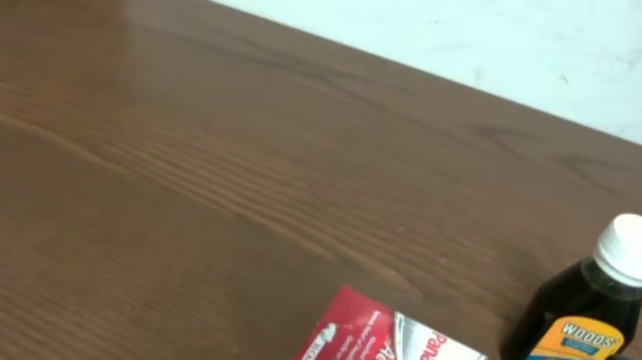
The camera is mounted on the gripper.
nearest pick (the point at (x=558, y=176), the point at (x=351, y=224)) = point at (x=351, y=224)
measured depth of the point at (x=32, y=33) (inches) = 21.0
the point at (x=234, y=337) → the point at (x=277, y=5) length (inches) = 19.0
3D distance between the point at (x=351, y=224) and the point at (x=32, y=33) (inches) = 15.6
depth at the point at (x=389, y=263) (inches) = 13.6
